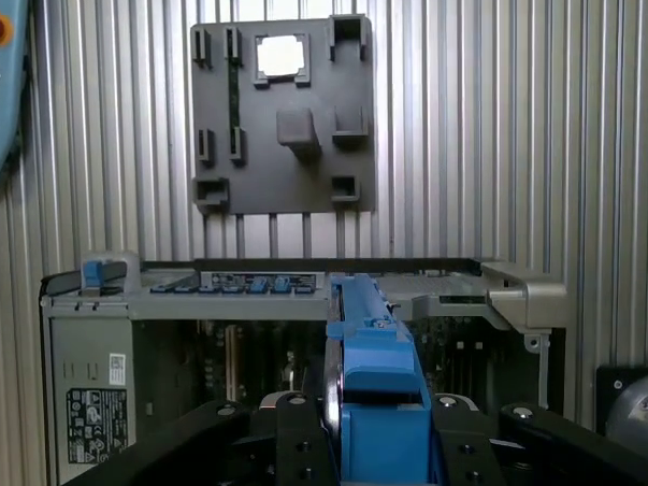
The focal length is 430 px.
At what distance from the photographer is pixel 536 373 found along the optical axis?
344 mm

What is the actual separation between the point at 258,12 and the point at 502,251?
390 millimetres

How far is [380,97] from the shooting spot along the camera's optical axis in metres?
0.48

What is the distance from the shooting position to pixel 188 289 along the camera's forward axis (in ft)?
1.15

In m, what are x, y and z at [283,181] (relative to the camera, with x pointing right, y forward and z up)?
(-0.046, 0.485, 0.070)

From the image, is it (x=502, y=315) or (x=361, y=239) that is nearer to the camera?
(x=502, y=315)

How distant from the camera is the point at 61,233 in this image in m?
0.50

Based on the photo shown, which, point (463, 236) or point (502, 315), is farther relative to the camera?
point (463, 236)

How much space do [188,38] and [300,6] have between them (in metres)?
0.13

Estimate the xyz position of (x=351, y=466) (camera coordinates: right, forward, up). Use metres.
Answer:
(0.006, 0.098, -0.052)

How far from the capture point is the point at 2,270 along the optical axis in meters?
0.51

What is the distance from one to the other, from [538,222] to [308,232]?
0.26m

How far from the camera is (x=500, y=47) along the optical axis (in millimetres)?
478

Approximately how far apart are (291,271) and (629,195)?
1.289ft

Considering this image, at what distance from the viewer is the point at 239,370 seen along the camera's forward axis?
48.7 centimetres

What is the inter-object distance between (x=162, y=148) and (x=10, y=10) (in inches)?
8.16

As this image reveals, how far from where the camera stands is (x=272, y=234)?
19.46 inches

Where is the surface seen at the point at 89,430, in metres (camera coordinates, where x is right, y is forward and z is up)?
(-0.193, 0.347, -0.154)

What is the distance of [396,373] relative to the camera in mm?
103

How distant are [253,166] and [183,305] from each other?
0.678ft
